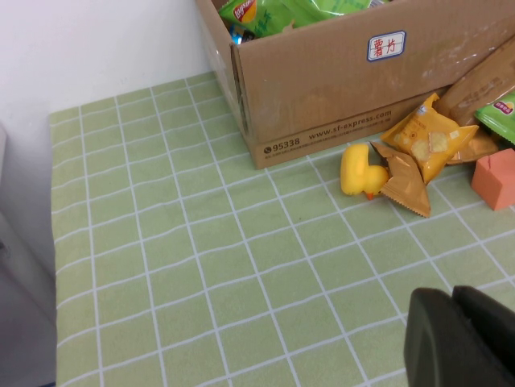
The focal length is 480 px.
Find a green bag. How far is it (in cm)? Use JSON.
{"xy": [497, 114], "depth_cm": 46.9}
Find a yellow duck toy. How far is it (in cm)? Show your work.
Pixel: (360, 177)
Edge pixels: (344, 153), (376, 195)
Apparent size = √((376 - 344)² + (195 - 153)²) = 53 px
Actual size ≈ 5.3 cm
Depth = focal length × actual size / apparent size = 480 × 5.3 / 53 = 48.0 cm
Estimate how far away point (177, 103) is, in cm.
63.6
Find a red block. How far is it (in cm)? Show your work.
Pixel: (494, 175)
Edge pixels: (493, 155), (493, 208)
Apparent size = 208 - 155 = 53 px
Actual size ≈ 4.9 cm
Depth = focal length × actual size / apparent size = 480 × 4.9 / 53 = 44.4 cm
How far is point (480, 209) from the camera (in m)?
0.460
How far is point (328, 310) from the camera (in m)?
0.405
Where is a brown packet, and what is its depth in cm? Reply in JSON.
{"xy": [405, 187], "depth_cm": 45.5}
